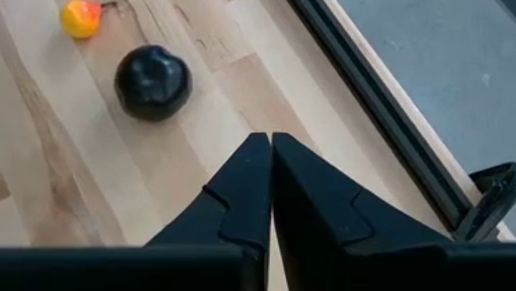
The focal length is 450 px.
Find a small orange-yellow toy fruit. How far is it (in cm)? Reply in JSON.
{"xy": [81, 11], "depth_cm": 35.9}
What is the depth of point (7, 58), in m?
0.366
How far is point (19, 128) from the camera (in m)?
0.344
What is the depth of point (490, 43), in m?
1.459
